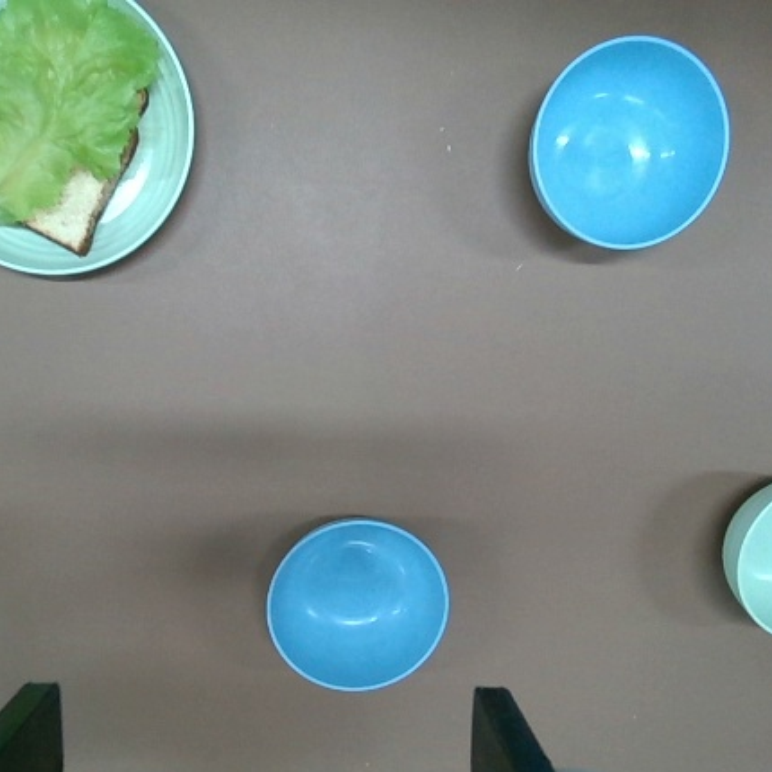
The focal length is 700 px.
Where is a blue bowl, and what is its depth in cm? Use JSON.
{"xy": [629, 133], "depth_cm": 49.8}
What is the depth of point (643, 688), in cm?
59.4
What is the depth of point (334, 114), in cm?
49.3
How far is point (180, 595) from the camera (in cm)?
55.7
